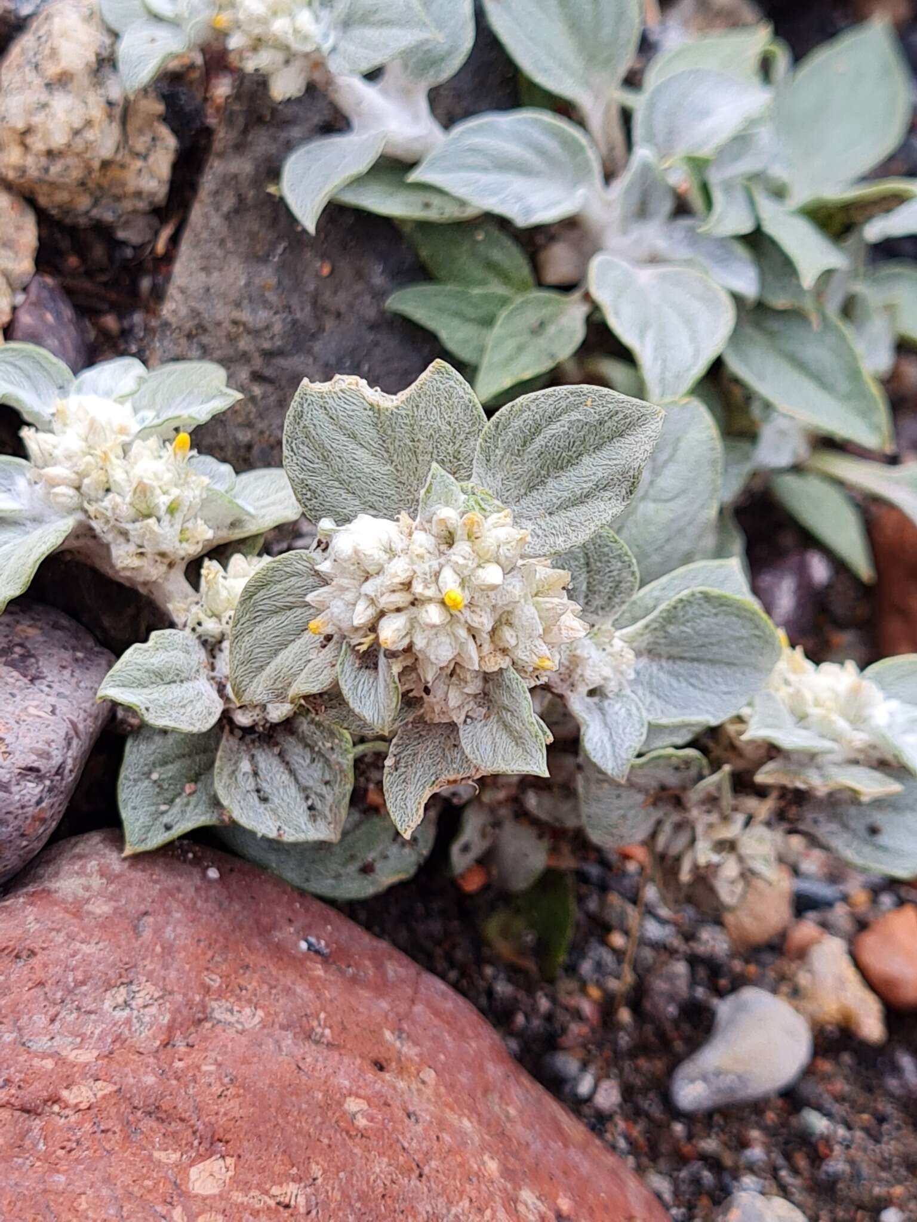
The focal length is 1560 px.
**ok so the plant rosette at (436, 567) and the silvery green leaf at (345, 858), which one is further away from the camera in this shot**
the silvery green leaf

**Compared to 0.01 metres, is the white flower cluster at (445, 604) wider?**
yes

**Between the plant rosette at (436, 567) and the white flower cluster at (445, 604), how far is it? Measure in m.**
0.003 metres

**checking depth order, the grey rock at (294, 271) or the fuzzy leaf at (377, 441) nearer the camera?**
the fuzzy leaf

